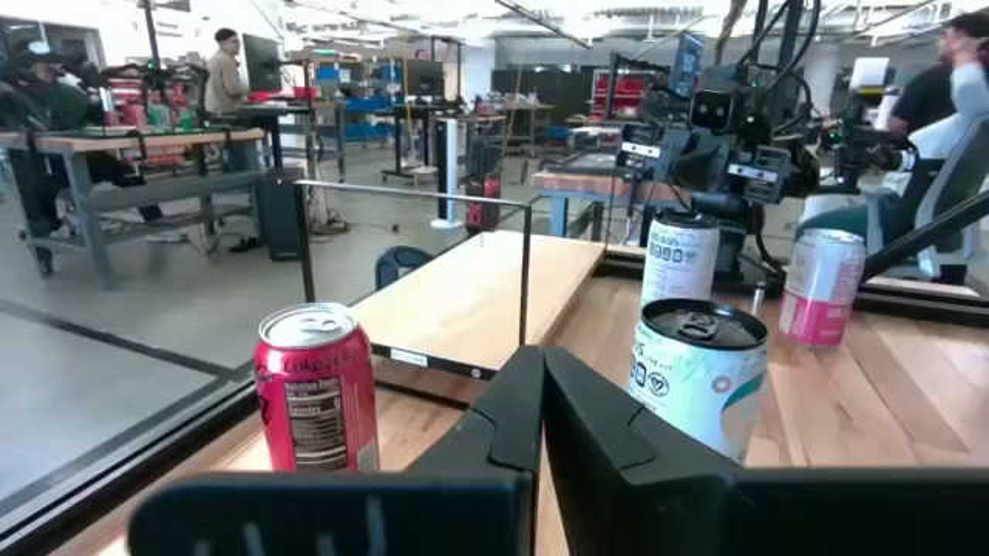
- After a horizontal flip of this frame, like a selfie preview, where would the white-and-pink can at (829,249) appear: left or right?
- left
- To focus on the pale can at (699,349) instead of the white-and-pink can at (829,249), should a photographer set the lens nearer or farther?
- nearer
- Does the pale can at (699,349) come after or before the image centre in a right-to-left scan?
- before
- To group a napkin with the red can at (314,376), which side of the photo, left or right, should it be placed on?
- left
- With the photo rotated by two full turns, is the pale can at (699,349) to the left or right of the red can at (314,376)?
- right
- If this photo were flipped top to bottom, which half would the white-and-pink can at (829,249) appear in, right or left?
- right
